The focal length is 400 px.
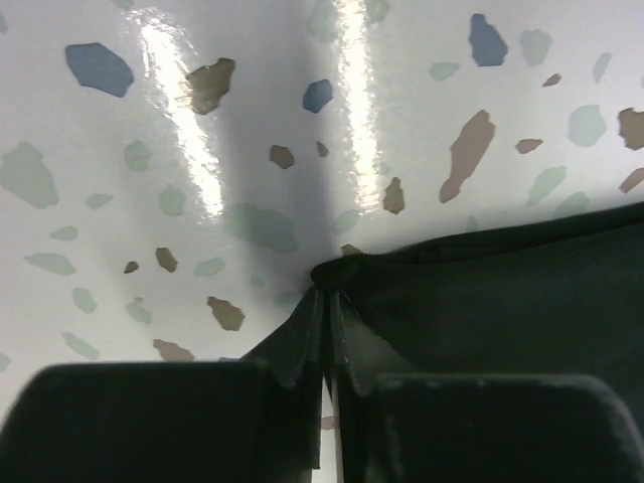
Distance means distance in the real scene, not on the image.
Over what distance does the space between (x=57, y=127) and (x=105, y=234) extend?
0.035m

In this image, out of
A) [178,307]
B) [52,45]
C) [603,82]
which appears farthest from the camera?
[178,307]

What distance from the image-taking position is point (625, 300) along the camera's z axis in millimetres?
163

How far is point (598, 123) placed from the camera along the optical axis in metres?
0.127

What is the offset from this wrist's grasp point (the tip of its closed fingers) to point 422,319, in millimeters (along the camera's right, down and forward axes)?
(38, 11, 8)

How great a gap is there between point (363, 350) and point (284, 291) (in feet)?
0.213

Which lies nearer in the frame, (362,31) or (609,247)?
(362,31)

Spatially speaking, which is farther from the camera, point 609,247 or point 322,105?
point 609,247

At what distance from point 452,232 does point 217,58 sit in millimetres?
95

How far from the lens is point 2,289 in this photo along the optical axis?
0.131 m

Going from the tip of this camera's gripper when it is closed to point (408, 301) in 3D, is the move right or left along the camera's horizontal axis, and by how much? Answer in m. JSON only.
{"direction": "right", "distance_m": 0.031}

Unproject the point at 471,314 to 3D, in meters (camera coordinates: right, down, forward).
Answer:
(0.057, 0.027, 0.158)

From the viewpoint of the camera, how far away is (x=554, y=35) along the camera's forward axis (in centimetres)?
11.0

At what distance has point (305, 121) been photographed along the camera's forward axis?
11.4 cm

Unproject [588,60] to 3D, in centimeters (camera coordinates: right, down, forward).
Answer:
(7.6, -5.5, 11.5)

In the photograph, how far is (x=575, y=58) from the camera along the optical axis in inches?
4.51

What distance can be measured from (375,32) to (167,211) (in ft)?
0.264

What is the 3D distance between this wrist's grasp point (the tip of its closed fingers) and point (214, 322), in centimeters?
4.4

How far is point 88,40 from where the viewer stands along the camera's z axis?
9.6 centimetres

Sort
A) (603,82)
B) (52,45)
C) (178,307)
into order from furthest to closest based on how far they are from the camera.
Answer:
(178,307) → (603,82) → (52,45)

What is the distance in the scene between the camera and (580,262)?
5.94 inches

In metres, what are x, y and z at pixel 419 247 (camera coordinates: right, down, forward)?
(0.032, 0.000, 0.145)

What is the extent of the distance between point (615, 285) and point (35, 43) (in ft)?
0.682

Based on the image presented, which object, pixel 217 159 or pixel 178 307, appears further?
pixel 178 307

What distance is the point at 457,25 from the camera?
0.105 m

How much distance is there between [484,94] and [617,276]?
3.85 inches

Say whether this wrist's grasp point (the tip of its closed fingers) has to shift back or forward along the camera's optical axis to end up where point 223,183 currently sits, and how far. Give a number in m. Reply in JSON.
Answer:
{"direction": "back", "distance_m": 0.028}
